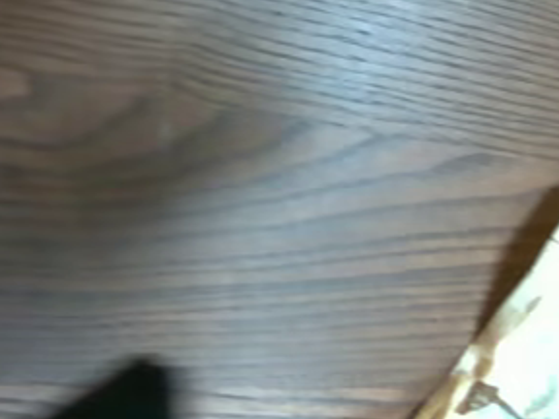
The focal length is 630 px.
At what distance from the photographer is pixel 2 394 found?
278 millimetres

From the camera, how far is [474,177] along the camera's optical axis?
0.276 metres

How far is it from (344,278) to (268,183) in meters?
0.055

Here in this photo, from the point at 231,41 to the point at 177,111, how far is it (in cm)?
3.4

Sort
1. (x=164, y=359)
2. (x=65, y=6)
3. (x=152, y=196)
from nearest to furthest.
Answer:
(x=65, y=6)
(x=152, y=196)
(x=164, y=359)

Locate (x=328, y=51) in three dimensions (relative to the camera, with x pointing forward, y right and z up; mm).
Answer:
(253, 20, 64)

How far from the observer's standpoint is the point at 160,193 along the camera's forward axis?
26.2 cm

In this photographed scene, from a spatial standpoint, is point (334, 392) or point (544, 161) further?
point (334, 392)

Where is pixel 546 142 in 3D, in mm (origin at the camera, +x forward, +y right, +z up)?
(274, 123, 31)

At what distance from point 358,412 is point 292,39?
17.5cm

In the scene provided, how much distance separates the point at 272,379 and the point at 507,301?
0.113 m

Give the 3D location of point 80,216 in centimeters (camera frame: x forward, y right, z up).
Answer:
(26.1, -7.4, -0.2)

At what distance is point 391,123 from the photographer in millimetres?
264

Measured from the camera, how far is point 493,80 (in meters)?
0.263

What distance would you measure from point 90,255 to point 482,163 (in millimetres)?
167

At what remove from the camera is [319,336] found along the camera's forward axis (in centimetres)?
28.9

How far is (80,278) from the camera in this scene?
0.881 ft

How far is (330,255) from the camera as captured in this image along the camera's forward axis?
278 mm

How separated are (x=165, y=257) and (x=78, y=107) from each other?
0.219 ft

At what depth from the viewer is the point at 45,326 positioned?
272 millimetres

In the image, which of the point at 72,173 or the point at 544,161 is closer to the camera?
the point at 72,173

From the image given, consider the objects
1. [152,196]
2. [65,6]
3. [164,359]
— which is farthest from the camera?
[164,359]

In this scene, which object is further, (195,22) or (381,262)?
(381,262)
